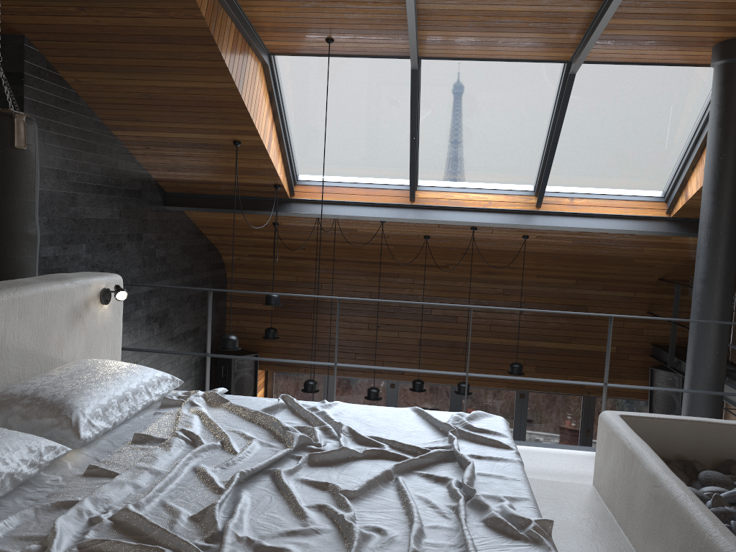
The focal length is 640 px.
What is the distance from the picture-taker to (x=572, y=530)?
2.65m

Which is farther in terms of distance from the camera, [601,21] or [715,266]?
[715,266]

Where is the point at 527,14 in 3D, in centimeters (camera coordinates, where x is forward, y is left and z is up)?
(454, -113, 185)

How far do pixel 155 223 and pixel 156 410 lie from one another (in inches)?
178

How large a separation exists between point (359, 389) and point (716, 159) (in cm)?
616

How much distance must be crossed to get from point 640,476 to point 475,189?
14.9ft

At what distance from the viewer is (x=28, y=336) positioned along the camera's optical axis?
102 inches

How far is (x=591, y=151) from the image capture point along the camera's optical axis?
621 centimetres

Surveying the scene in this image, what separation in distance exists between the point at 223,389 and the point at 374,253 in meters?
5.61

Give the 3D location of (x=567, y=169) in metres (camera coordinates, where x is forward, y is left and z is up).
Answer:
(6.45, -2.02, 1.06)

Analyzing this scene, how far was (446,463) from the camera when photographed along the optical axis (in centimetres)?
218

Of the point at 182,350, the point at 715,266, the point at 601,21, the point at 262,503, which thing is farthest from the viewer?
the point at 182,350

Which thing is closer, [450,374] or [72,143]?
[450,374]

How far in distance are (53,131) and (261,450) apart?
377 cm

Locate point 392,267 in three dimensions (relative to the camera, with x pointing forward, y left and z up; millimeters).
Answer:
(8735, -330, 95)

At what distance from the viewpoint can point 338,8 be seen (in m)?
4.64

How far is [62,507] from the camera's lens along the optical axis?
5.61ft

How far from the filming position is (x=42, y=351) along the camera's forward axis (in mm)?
2675

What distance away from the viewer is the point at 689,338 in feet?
16.5

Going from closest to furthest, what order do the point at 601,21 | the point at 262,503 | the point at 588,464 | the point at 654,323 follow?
1. the point at 262,503
2. the point at 588,464
3. the point at 601,21
4. the point at 654,323

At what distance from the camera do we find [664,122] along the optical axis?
5.85 m

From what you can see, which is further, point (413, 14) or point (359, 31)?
point (359, 31)

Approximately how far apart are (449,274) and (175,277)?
3599mm
